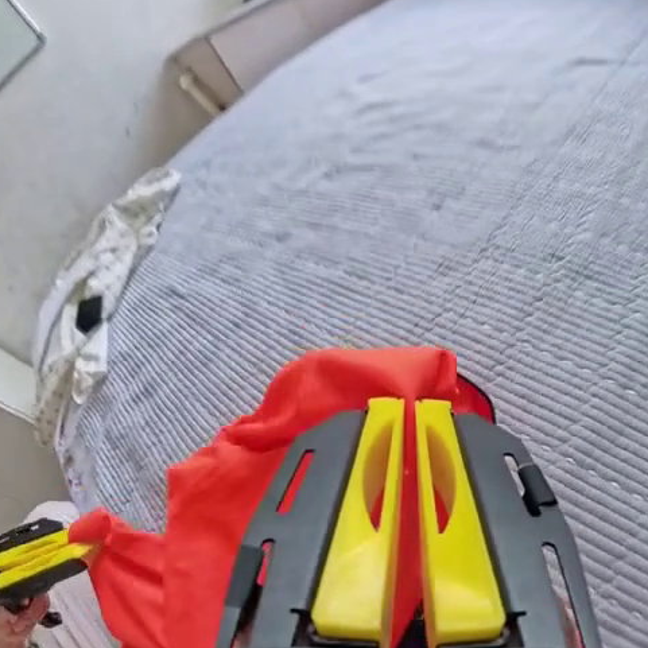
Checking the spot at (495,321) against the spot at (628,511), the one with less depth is the spot at (628,511).
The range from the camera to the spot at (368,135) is 25.5 inches.
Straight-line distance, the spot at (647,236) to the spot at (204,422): 20.9 inches.
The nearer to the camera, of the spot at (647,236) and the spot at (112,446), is the spot at (647,236).
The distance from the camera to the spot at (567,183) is 14.9 inches.
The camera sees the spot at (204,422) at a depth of 17.0 inches.
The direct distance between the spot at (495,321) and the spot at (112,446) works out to 21.4 inches.
